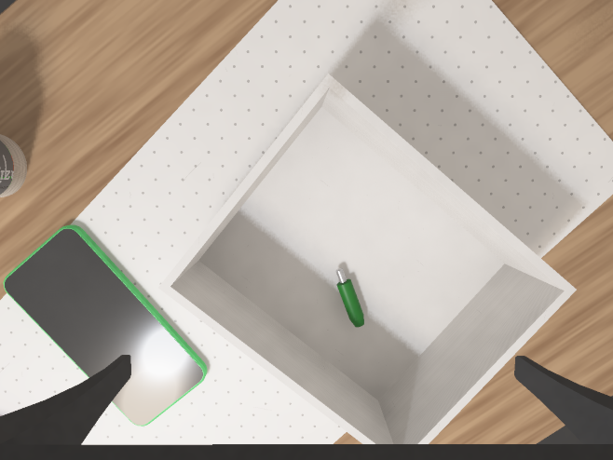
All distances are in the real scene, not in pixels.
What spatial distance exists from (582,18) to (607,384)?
28.1 centimetres

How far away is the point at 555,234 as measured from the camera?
0.327m

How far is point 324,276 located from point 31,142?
23.9cm

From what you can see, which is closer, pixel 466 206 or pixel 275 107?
pixel 466 206

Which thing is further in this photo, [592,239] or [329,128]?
[592,239]

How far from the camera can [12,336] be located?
329mm

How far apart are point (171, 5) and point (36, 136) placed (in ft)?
0.449

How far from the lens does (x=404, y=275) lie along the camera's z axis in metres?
0.326

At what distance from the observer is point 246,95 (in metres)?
0.307

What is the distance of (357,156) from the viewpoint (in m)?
0.312

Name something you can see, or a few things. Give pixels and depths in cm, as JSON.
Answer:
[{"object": "phone", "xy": [104, 322], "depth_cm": 32.0}, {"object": "bin", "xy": [397, 262], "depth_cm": 32.4}, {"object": "plug", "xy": [349, 299], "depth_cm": 31.5}]

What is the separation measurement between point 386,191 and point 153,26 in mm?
203

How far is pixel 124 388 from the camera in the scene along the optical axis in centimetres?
32.8

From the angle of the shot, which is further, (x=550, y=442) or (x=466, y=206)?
(x=550, y=442)

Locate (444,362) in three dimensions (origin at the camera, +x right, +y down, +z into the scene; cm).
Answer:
(9.8, 9.4, 30.2)

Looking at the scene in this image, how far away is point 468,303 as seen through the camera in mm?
330

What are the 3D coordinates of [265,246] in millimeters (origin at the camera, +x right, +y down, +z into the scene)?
(-31, 12, 320)

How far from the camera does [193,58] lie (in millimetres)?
304
